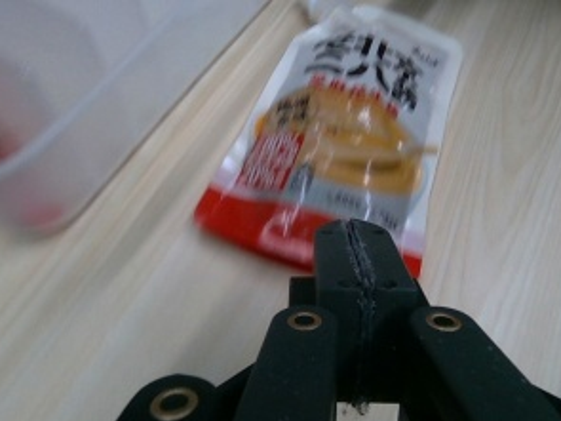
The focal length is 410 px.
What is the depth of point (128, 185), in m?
0.18
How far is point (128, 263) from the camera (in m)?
0.16
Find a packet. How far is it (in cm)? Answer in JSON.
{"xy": [333, 157], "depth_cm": 17.0}
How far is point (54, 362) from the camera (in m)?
0.14
